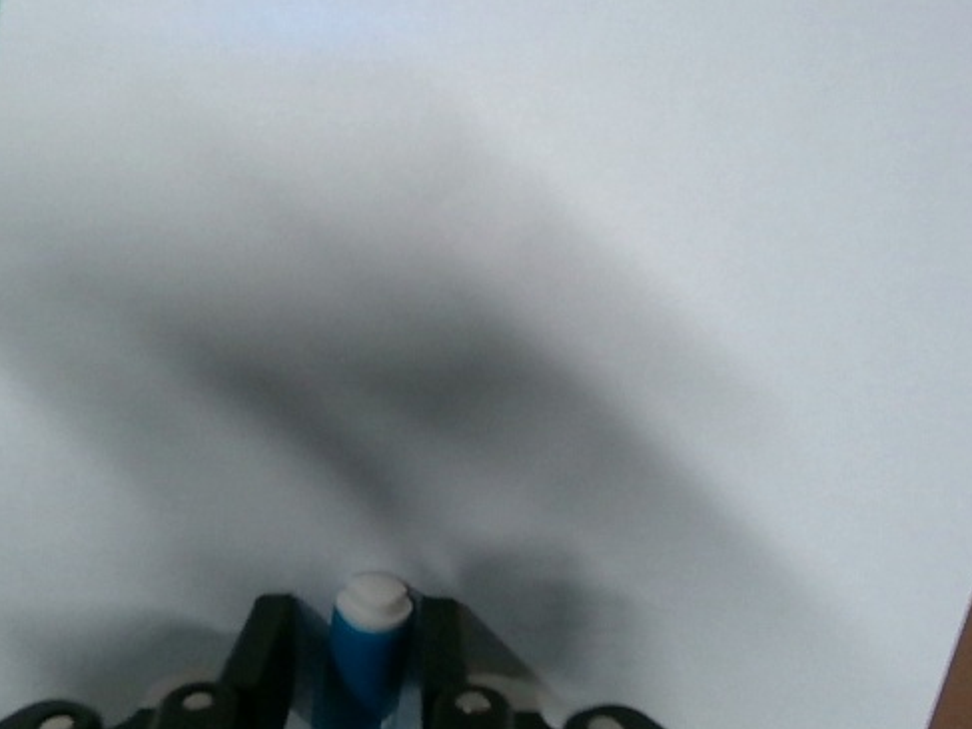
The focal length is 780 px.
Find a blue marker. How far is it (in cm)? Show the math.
Position in the image: (370, 634)
Edges: (316, 703), (394, 716)
Apparent size = √((394 − 316)² + (716 − 703)²) = 79 px
True size ≈ 1.6 cm
Distance from the camera = focal length × true size ÷ apparent size = 780 × 1.6 ÷ 79 = 15.8 cm
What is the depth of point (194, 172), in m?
0.144
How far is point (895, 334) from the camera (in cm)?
14.9
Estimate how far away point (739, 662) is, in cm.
16.0
